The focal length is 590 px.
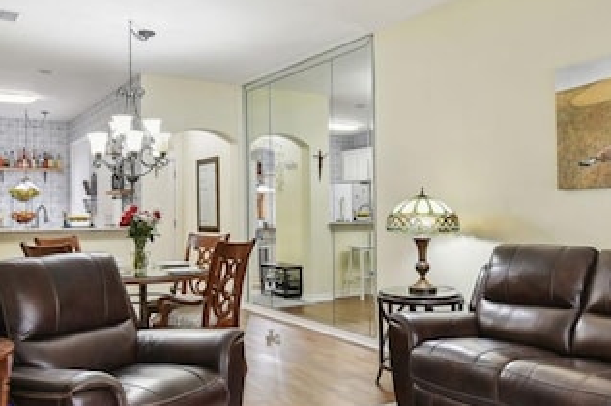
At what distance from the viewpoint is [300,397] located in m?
3.98

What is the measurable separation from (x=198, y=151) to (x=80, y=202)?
3.24 meters

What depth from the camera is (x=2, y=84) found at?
24.7 ft

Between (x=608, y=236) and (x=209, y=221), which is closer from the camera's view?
(x=608, y=236)

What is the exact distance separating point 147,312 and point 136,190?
10.4ft

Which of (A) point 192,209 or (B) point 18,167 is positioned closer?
(A) point 192,209

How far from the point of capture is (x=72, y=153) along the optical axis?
426 inches

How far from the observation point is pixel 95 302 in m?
2.98

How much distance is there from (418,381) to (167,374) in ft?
4.78

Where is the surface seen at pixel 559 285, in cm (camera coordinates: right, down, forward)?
(141, 45, 338)

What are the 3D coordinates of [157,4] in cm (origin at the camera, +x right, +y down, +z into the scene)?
(-117, -156, 452)

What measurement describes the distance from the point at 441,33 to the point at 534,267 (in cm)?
220

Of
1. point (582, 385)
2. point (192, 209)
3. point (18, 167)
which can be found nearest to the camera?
point (582, 385)

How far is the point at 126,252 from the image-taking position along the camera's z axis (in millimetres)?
6357

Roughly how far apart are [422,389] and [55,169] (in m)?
9.32

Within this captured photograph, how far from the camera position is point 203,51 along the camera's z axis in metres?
5.92

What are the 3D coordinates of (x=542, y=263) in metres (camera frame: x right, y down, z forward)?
(1.37, 0.35, 3.51)

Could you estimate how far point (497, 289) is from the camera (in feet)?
12.0

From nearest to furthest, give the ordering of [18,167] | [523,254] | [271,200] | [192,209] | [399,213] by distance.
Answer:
[523,254]
[399,213]
[271,200]
[192,209]
[18,167]

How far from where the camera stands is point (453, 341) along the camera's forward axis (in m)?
3.44

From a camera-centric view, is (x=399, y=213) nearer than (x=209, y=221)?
Yes

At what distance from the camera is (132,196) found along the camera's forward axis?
7.20 m

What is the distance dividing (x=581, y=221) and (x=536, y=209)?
325mm
